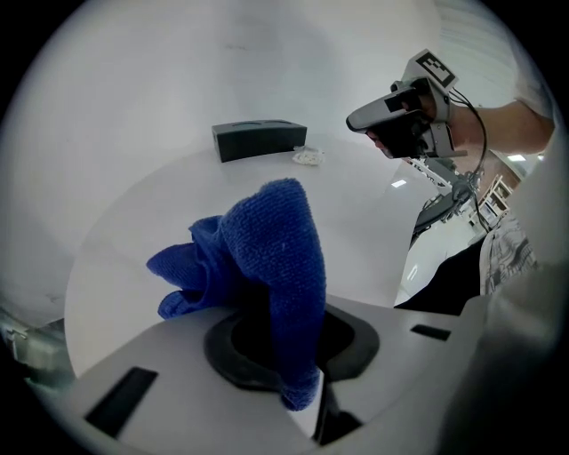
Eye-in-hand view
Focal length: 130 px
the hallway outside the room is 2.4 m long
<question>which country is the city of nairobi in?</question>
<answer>nairobi is in kenya.</answer>
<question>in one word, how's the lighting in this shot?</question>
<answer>bright</answer>
<question>Compute the depth of the spot at x=334, y=269 in camera coordinates.</question>
<answer>140 millimetres</answer>
<question>What's farther from the viewpoint: the blue cloth at x=275, y=239 or the spot at x=347, y=170?</question>
<answer>The spot at x=347, y=170</answer>
<question>The spot at x=368, y=113 — depth?</question>
<answer>133 millimetres</answer>
<question>What is the Euclidean distance between the blue cloth at x=275, y=239 and the spot at x=402, y=262?</question>
<answer>192 millimetres</answer>
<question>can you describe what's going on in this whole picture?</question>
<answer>a fisheye view looks down on a white tabletop, with a bunched-up blue cloth at the gripper in the foreground. a dark box and a small pale bundle sit toward the back of the table. on the right, someone's hand is holding or wearing a grey and black device with a square marker on it.</answer>
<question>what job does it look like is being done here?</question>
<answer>handling or folding a cloth</answer>
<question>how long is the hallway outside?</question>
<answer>2.4 m</answer>
